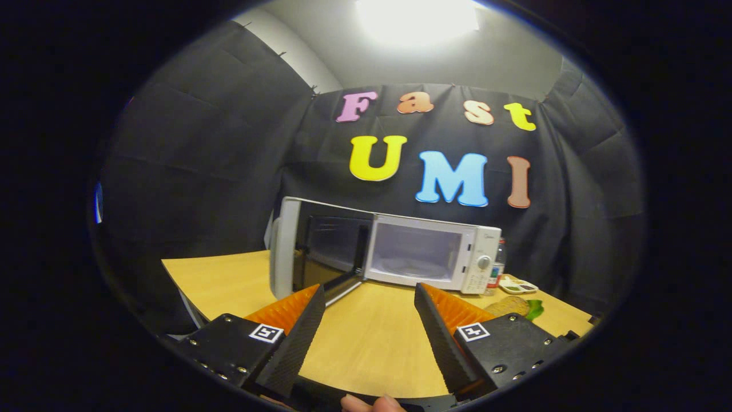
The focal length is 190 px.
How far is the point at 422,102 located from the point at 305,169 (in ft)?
2.873

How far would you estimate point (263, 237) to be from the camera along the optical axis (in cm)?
101.4

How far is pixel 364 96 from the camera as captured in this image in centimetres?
106.6

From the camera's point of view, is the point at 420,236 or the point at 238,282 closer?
the point at 238,282

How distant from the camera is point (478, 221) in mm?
759

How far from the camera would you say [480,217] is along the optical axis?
75.8cm

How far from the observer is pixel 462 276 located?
0.464m

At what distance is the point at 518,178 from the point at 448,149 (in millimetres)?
410

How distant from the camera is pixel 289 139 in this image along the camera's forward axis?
43.04 inches

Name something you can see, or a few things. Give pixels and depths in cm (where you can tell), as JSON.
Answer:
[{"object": "wooden table", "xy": [366, 343], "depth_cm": 23.3}, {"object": "white microwave", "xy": [477, 257], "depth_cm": 44.3}, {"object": "green leaf", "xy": [535, 309]}]

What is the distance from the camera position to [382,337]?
0.257 m

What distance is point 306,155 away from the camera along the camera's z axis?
107.1 centimetres

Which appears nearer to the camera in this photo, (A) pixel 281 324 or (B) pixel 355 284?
(A) pixel 281 324

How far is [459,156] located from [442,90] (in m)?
0.624

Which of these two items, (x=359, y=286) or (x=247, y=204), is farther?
(x=247, y=204)

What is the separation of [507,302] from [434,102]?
3.953 ft

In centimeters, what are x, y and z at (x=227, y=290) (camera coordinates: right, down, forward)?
(-32.4, 19.9, 29.5)

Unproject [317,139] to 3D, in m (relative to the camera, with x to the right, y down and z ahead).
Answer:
(-0.340, -0.537, 1.074)
